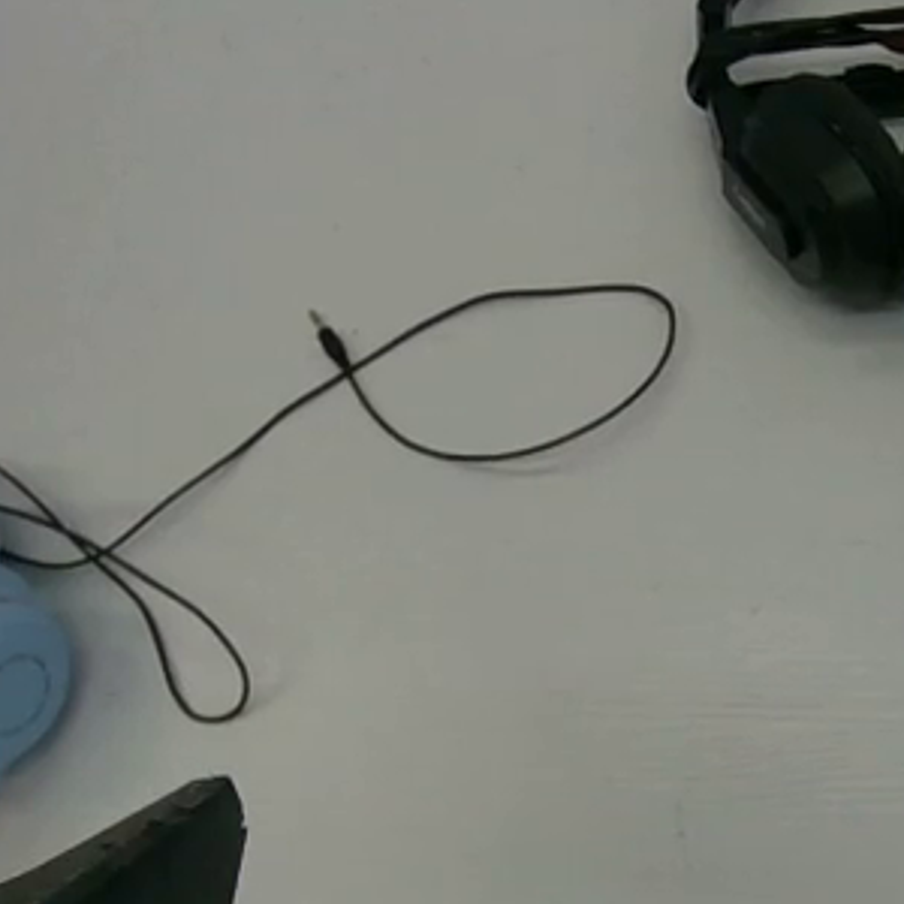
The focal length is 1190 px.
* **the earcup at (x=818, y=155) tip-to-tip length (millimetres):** 91
